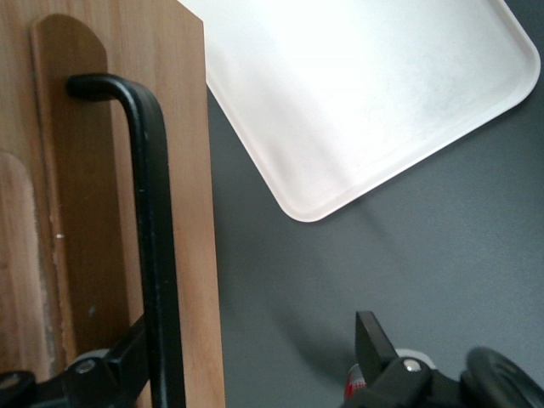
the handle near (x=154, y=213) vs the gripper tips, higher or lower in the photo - Higher.
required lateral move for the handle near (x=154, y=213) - Left.
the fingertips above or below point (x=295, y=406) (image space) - Above.
